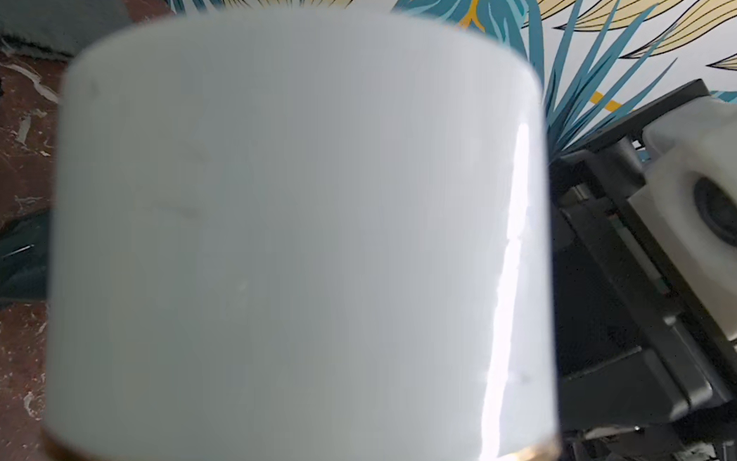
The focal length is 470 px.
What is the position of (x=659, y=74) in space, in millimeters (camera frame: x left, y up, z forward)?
(-403, 206, 761)

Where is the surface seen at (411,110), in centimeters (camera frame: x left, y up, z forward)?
(-0.4, 1.2, 5.1)

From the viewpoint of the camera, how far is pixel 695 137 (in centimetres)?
11.4

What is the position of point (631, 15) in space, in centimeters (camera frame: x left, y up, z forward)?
(-34.5, 27.1, 71.5)

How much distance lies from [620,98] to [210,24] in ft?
2.771

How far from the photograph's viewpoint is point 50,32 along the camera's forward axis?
45.6 cm

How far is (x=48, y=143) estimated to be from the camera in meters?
0.416

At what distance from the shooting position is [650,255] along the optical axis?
179mm

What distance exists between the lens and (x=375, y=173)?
1.94 inches

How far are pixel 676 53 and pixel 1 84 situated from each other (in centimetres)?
83.7

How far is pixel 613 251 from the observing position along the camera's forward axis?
178 mm

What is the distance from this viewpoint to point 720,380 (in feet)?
0.557

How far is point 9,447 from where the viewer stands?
0.292 meters

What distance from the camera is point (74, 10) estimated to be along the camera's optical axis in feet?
1.649
